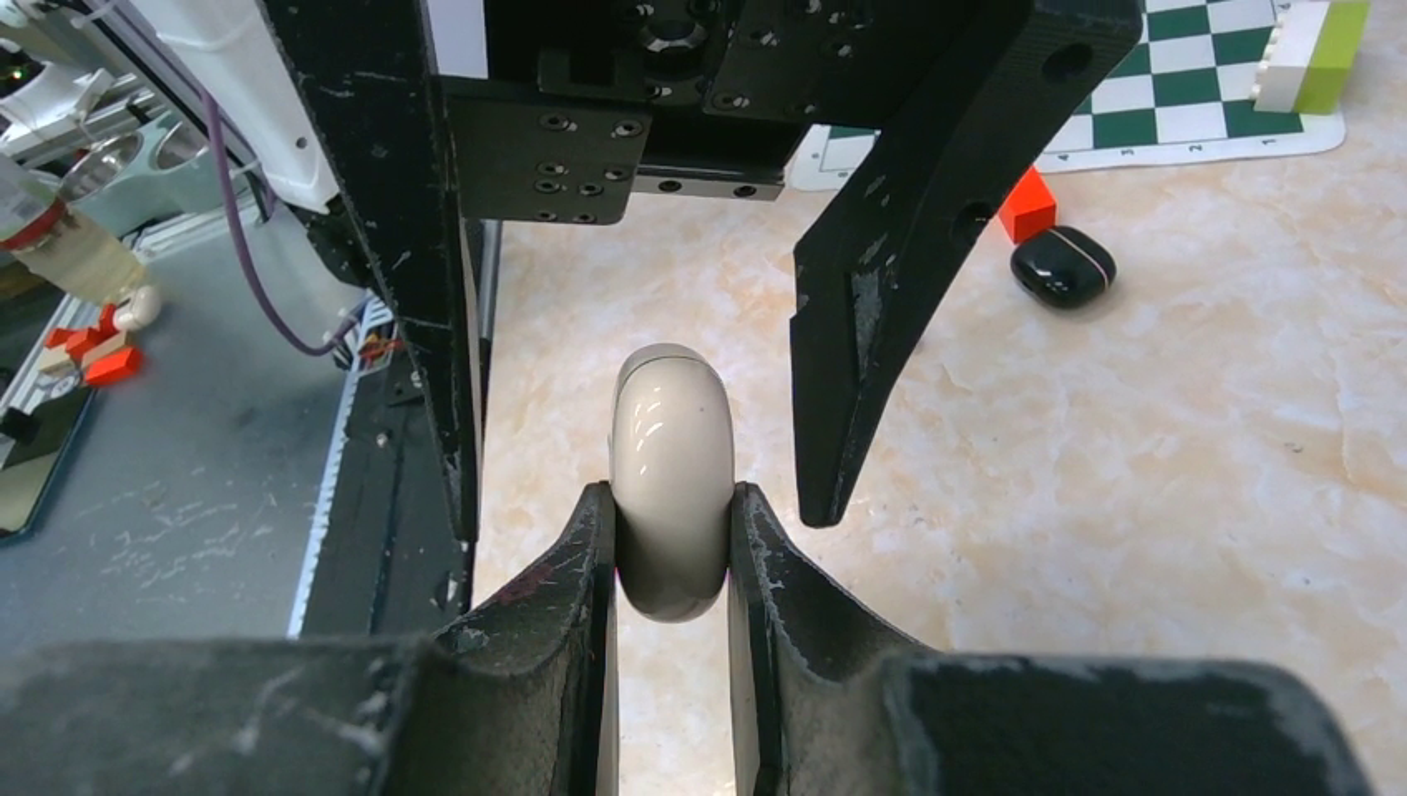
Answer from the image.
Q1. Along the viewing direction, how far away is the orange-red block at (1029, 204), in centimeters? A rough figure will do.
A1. 43 centimeters

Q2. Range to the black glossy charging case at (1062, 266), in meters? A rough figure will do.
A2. 0.40 meters

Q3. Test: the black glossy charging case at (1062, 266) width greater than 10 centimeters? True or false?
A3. false

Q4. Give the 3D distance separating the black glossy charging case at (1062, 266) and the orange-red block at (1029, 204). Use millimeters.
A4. 51 millimeters

